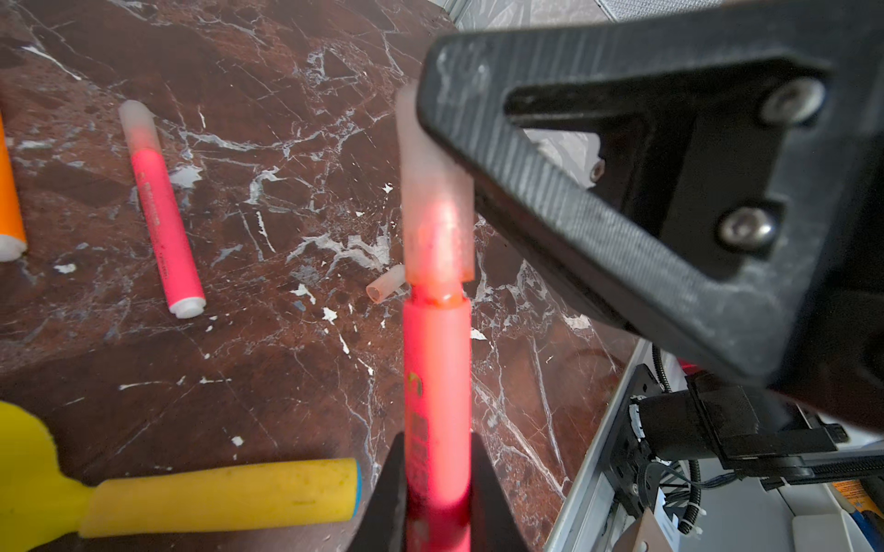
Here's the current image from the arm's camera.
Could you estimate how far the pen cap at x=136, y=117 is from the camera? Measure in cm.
18.6 cm.
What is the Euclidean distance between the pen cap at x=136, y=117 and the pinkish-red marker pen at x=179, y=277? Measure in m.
0.102 m.
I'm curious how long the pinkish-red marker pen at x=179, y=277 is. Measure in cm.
13.5 cm.
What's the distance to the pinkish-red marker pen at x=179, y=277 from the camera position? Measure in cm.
16.4 cm.
